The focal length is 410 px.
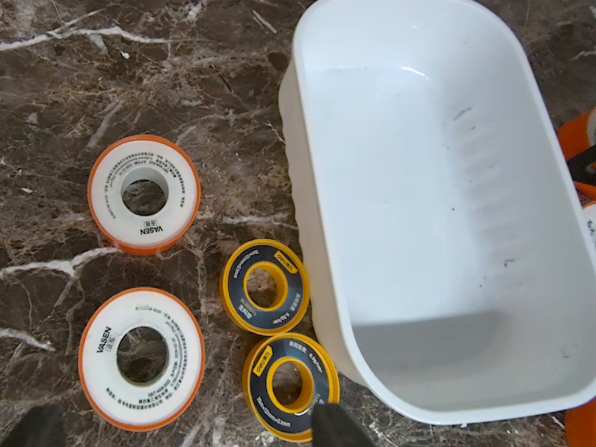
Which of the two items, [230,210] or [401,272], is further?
[401,272]

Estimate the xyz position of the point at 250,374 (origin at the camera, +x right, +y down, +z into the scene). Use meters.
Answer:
(-0.030, 0.083, 0.249)

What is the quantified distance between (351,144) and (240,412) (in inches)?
7.65

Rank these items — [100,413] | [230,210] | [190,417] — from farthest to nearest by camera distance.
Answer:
1. [230,210]
2. [190,417]
3. [100,413]

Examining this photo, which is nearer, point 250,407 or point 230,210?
point 250,407

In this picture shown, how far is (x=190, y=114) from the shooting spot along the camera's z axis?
0.29 metres

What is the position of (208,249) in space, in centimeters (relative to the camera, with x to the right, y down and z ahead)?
(-6.1, 1.7, 27.4)

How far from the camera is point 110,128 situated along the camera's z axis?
0.872 feet

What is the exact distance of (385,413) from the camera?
0.30 meters

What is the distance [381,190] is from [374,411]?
0.14 m

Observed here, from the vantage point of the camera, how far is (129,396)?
21.6cm

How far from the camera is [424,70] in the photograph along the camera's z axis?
0.36 metres

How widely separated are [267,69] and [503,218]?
0.20 metres

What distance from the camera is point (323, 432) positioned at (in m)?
0.09

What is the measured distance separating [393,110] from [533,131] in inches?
3.43

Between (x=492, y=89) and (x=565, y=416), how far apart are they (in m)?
0.21

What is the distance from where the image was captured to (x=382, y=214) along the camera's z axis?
32.6 cm

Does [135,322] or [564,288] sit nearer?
[135,322]

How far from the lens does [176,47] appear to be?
0.981ft

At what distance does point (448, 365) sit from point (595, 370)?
7.1cm

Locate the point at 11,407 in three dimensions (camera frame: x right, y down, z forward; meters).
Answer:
(-0.164, 0.102, 0.209)

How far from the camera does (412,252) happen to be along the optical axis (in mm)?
328

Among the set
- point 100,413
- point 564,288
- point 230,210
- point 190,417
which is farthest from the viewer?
point 564,288
